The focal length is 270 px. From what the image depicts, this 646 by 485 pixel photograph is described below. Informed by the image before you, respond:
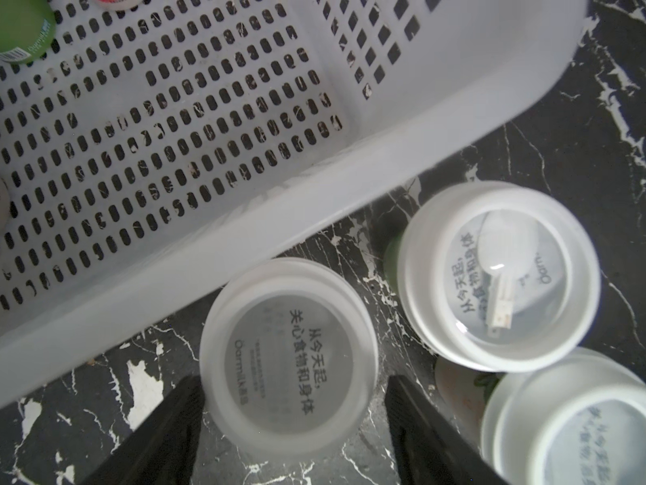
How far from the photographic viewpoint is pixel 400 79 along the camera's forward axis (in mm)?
136

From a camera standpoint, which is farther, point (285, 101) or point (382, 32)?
point (285, 101)

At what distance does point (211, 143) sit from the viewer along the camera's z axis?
0.165 meters

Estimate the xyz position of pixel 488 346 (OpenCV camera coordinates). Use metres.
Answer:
(0.062, 0.037, 0.111)

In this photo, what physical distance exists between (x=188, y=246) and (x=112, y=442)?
0.586 feet

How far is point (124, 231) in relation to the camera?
0.162 meters

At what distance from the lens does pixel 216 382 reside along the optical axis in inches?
3.95

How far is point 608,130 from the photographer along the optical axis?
0.199 metres

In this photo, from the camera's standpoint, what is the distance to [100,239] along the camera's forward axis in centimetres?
15.7

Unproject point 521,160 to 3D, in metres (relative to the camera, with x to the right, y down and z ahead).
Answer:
(0.131, -0.051, 0.193)

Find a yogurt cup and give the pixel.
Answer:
[289, 352]

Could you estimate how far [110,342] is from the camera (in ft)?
0.223

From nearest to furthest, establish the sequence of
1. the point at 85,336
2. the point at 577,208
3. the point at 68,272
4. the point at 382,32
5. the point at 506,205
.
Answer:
the point at 85,336
the point at 506,205
the point at 382,32
the point at 68,272
the point at 577,208

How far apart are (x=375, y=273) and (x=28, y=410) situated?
9.33 inches

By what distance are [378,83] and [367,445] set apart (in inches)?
8.05

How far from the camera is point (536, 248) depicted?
0.117m

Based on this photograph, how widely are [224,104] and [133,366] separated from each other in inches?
6.62

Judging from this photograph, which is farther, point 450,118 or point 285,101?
point 285,101
